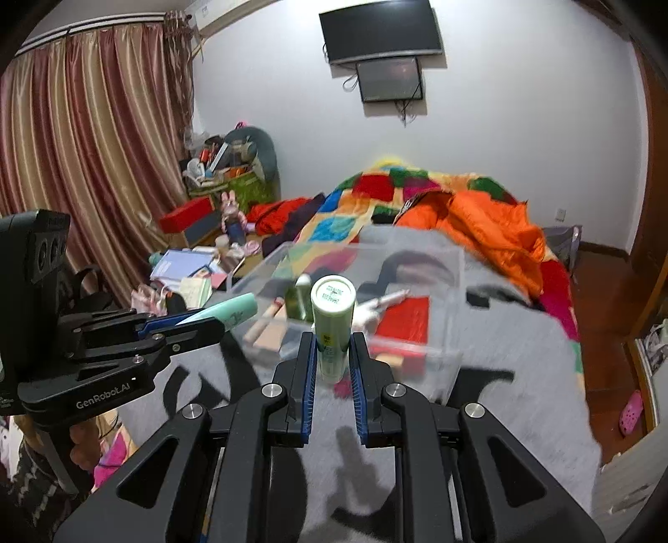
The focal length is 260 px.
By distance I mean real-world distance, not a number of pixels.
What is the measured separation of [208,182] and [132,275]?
908 mm

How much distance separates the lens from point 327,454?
180 mm

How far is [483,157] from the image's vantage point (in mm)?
1335

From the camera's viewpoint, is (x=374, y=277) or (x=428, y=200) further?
(x=428, y=200)

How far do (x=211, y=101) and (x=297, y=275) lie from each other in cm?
223.5

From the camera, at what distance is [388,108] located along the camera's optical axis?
1389mm

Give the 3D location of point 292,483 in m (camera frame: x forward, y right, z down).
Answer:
(0.158, -0.030, 0.166)

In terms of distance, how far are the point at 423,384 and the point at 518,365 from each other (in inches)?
4.46

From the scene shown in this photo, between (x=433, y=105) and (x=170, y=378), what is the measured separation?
1790 mm

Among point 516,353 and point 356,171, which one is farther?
point 356,171

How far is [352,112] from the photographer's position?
1.485 m

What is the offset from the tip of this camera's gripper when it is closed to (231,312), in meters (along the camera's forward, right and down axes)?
(0.038, -0.068, -0.012)

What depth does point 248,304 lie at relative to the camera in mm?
172

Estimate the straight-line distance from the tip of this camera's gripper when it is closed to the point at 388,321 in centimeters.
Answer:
17.2

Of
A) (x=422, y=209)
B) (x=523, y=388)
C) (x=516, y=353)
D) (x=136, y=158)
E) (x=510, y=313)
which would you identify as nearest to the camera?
(x=523, y=388)

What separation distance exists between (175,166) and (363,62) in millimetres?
1612

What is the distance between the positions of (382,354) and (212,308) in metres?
0.134

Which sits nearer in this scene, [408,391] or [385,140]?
[408,391]

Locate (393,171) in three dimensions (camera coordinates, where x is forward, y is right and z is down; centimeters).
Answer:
(91.2, 24.9, -40.7)

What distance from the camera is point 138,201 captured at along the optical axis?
4.772 ft

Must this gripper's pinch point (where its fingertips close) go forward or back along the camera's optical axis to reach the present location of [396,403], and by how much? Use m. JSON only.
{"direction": "back", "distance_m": 0.058}

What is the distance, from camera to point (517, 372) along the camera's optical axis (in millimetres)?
196

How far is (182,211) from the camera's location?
1110 millimetres

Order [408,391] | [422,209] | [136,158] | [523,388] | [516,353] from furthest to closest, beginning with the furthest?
[136,158]
[422,209]
[516,353]
[523,388]
[408,391]

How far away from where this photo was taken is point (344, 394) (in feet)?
0.763

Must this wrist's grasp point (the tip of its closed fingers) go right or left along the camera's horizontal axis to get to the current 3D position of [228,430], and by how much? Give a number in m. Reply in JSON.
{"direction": "left", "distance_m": 0.031}

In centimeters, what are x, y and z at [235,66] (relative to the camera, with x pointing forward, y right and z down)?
(145.9, -75.3, -169.7)
